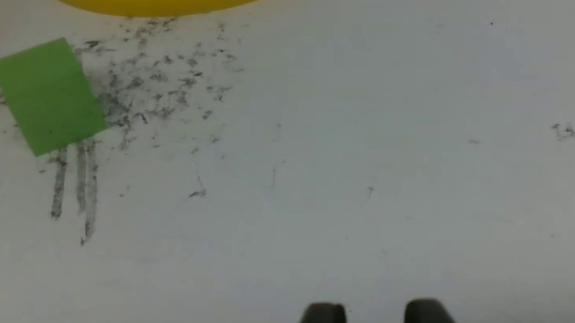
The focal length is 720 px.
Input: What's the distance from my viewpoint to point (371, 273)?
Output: 24.7 cm.
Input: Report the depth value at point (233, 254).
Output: 26.1 cm.
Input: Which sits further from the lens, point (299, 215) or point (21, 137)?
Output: Point (21, 137).
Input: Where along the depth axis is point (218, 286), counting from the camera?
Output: 25.2 cm.
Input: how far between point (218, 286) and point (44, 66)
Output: 12.1 cm.
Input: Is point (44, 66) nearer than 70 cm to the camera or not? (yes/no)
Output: Yes.
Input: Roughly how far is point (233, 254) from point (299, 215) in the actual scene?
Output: 2.9 cm.
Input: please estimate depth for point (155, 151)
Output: 30.6 cm.
